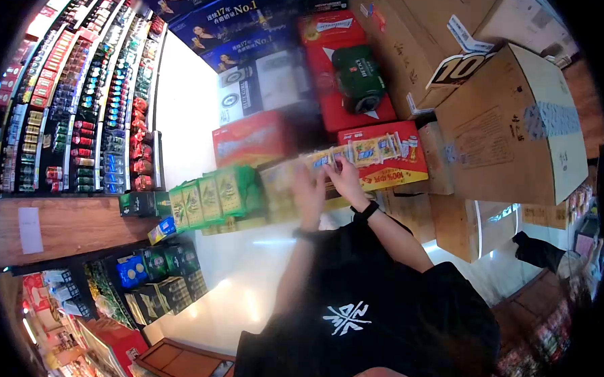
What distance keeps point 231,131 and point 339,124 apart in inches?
16.18

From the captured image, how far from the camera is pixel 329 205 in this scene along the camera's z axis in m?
1.347

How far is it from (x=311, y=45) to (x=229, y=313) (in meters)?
2.478

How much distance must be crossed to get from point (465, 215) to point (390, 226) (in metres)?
0.395

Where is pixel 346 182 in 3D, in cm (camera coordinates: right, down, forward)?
(11.5, -1.6, 52.2)

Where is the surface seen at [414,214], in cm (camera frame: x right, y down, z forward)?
(54.6, 12.5, 89.1)

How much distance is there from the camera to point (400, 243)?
405mm

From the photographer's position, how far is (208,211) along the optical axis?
20.56 inches

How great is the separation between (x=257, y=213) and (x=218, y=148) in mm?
295

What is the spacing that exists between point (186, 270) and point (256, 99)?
1.445 m

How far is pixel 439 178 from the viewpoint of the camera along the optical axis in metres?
0.562

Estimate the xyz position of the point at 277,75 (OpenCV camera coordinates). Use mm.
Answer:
(-93, -433, 707)

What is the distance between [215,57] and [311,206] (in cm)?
72.1

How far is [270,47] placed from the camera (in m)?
0.704

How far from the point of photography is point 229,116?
2.492 ft

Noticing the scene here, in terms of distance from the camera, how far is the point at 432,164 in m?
0.571

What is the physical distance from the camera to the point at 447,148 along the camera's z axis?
50.1 cm

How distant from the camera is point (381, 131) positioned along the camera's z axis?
0.625m
